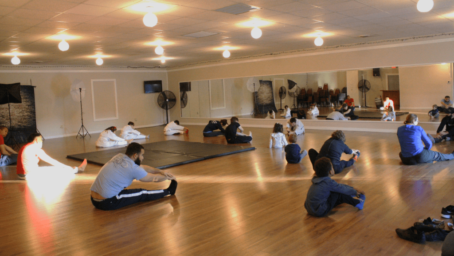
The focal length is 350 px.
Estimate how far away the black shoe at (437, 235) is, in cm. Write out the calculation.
Opposite edges: (425, 232), (450, 231)
Physical span across the view ~ 21.6 cm
Span in the image = sqrt((450 - 425)**2 + (232 - 231)**2) = 25 px
Depth = focal length * physical span / span in the image = 350 * 21.6 / 25 = 302.4 cm
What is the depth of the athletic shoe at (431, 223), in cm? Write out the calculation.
Opposite edges: (414, 223), (444, 226)
Physical span across the view ~ 27.6 cm
Span in the image = sqrt((444 - 414)**2 + (226 - 223)**2) = 30 px
Depth = focal length * physical span / span in the image = 350 * 27.6 / 30 = 322.0 cm
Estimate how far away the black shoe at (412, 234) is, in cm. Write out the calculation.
Opposite edges: (395, 229), (425, 238)
Physical span across the view ~ 26.6 cm
Span in the image = sqrt((425 - 395)**2 + (238 - 229)**2) = 31 px
Depth = focal length * physical span / span in the image = 350 * 26.6 / 31 = 300.3 cm
